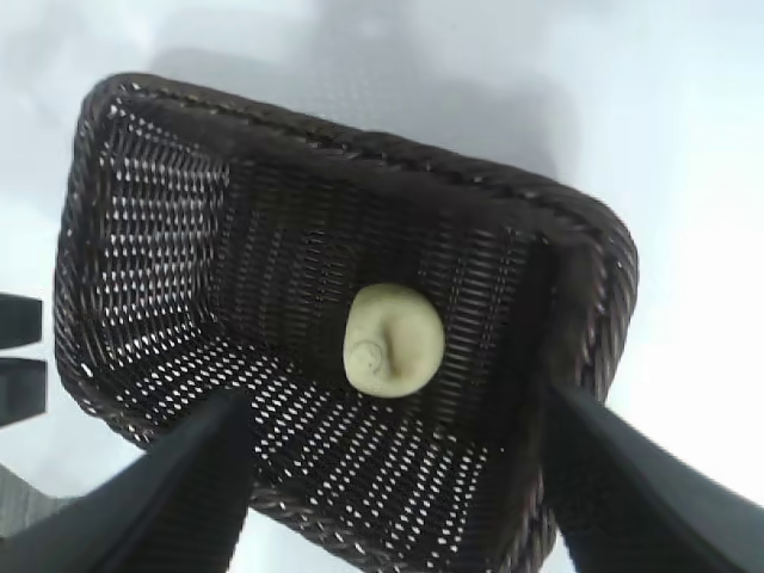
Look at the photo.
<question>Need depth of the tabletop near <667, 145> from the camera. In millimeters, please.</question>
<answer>Approximately 289 millimeters.</answer>
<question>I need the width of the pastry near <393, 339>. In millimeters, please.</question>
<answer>Approximately 57 millimeters.</answer>
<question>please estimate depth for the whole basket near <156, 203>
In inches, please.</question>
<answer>Approximately 13.9 inches.</answer>
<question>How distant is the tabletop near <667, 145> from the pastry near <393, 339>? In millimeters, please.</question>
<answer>Approximately 168 millimeters.</answer>
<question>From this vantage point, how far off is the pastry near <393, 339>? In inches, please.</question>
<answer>Approximately 13.3 inches.</answer>
